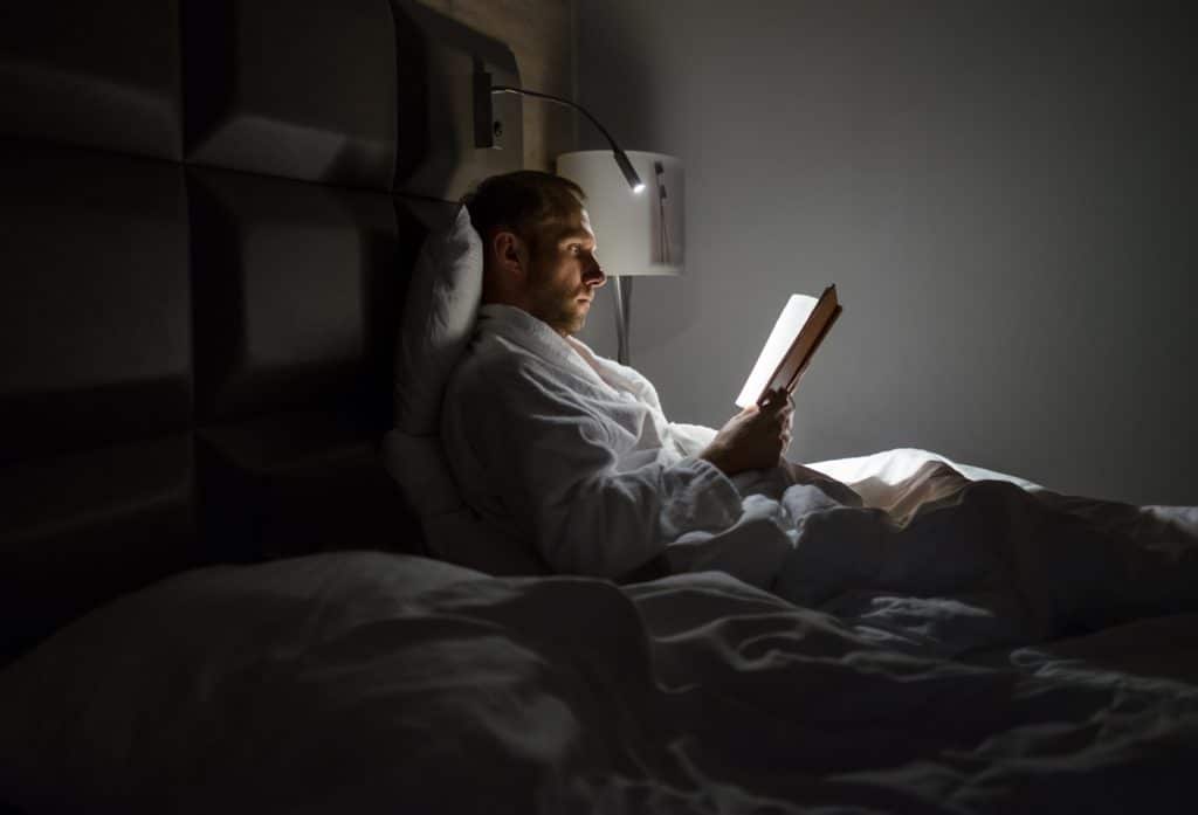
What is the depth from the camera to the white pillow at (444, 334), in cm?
127.3
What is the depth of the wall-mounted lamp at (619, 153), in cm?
157.2
